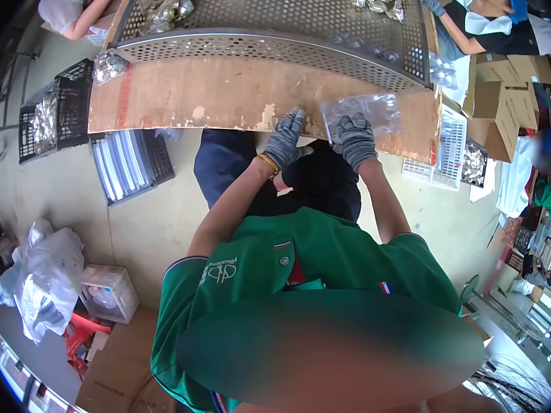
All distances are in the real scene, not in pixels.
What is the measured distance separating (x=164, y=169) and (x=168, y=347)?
90.5cm

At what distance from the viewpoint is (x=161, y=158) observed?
35.71 inches

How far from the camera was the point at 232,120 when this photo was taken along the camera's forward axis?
0.49 metres

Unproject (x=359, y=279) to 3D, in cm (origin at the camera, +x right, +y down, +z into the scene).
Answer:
(8.7, 7.7, 20.1)

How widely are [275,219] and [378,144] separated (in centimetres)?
42.1

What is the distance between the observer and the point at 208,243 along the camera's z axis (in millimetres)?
367

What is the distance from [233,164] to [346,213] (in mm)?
304

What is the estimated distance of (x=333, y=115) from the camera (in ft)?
1.64

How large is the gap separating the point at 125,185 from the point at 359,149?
877 millimetres

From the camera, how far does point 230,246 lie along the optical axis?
1.019 feet

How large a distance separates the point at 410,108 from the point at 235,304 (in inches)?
28.66

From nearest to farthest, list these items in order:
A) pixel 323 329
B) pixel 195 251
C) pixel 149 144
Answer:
pixel 323 329, pixel 195 251, pixel 149 144

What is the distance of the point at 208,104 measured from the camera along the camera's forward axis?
1.557 feet

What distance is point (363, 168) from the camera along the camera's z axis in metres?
0.41

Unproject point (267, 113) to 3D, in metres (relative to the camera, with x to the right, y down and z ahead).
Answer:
(-0.020, -0.234, 0.498)

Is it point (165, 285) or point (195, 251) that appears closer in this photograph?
point (165, 285)

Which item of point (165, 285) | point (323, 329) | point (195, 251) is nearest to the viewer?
point (323, 329)

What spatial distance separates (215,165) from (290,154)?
181mm

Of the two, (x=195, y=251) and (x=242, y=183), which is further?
(x=242, y=183)

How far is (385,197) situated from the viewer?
0.39m

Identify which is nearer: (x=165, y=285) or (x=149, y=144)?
(x=165, y=285)

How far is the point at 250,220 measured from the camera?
0.38 metres

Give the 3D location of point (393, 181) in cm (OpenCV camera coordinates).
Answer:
(72.2, -16.0, 115.9)
